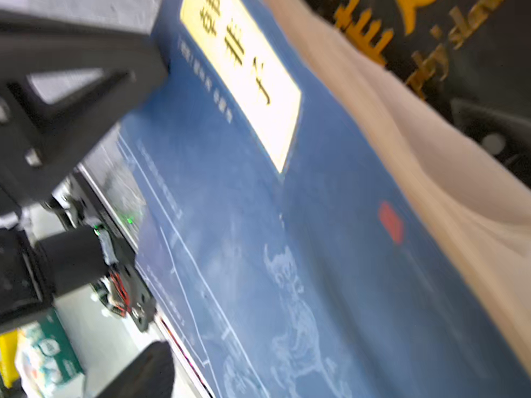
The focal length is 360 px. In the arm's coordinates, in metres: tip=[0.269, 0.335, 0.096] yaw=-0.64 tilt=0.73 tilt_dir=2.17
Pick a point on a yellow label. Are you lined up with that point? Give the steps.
Yellow label: at (225, 33)
Going straight down, the gripper lands at: (355, 316)
Error right in the image: about -0.062 m
Error up in the image: about 0.080 m
Image right, in the arm's axes = (cos(yaw), sin(yaw)) = (cos(-0.64), sin(-0.64)) = (0.802, -0.597)
Image up, in the arm's axes = (-sin(yaw), cos(yaw)) = (0.597, 0.802)
Move = error right * image right + error up * image up = -0.062 * (0.802, -0.597) + 0.080 * (0.597, 0.802) = (-0.002, 0.101) m
Goal = tip + move = (0.269, 0.335) + (-0.002, 0.101) = (0.267, 0.436) m
Length of the move = sqrt((-0.002)^2 + 0.101^2) = 0.101 m
Lined up (within 0.02 m)? 0.101 >= 0.02, so no
